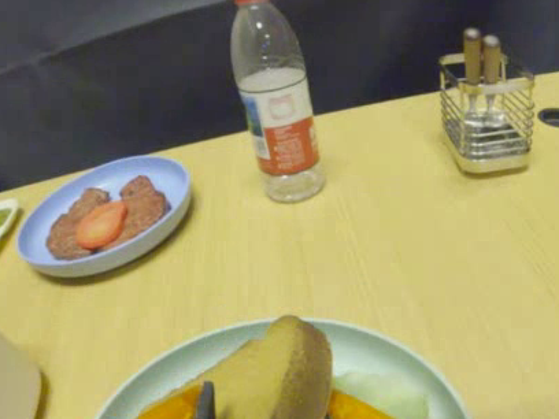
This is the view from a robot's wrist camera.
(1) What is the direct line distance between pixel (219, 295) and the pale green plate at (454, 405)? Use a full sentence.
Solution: Measured in 3D, the distance from pixel (219, 295) to the pale green plate at (454, 405) is 0.206 m.
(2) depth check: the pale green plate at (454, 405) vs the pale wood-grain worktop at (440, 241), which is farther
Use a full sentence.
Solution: Between the pale wood-grain worktop at (440, 241) and the pale green plate at (454, 405), the one that lies farther from the camera is the pale wood-grain worktop.
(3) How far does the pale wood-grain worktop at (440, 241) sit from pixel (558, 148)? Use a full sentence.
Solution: The Euclidean distance from pixel (558, 148) to the pale wood-grain worktop at (440, 241) measures 0.226 m.
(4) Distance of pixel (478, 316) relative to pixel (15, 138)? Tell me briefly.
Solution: The distance separating pixel (15, 138) and pixel (478, 316) is roughly 0.750 m.
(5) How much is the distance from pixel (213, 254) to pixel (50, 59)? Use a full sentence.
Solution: Measured point to point, pixel (213, 254) and pixel (50, 59) are 0.501 m apart.
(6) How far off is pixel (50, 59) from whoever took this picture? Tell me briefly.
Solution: Pixel (50, 59) has a depth from the camera of 0.607 m.
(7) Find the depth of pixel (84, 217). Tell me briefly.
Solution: The depth of pixel (84, 217) is 0.458 m.
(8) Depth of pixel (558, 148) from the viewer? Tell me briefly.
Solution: The range from the camera to pixel (558, 148) is 0.419 m.
